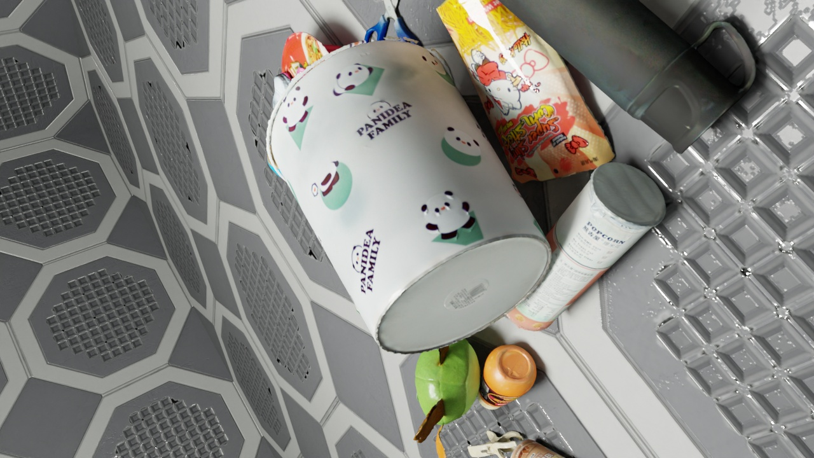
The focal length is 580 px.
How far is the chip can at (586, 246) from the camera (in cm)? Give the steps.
Edge pixels: (507, 315), (653, 180)
True size parallel to the image plane ~ 20.0 cm
Size in pixels = sqrt((653 - 507)**2 + (315 - 180)**2) = 199 px
Distance = focal length * true size / size in pixels = 580 * 20.0 / 199 = 58.3 cm
